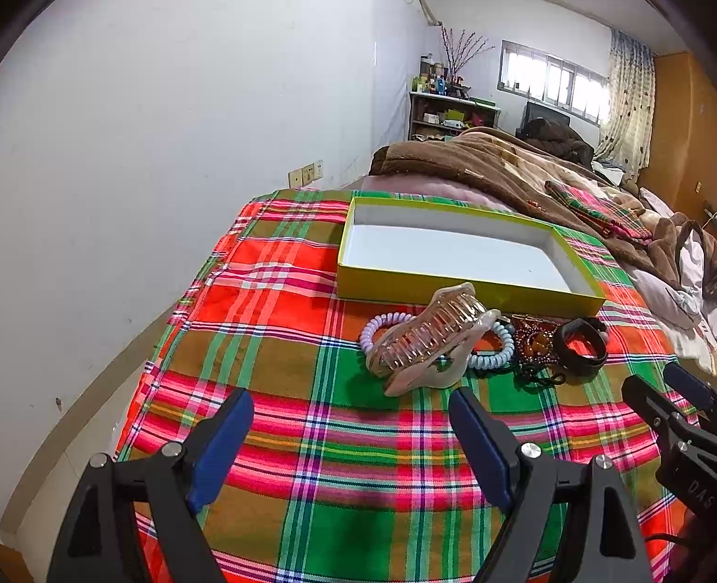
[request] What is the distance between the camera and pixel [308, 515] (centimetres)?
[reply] Approximately 11.2 centimetres.
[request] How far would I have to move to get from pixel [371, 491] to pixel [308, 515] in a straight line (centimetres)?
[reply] Estimated: 3.6 centimetres.
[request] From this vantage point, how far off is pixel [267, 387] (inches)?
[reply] Maybe 6.8 inches.
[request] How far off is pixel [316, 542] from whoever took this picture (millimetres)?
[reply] Around 101 millimetres.
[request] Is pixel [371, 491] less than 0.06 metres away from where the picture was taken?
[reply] No
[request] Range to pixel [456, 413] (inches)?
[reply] I'd estimate 4.0 inches.
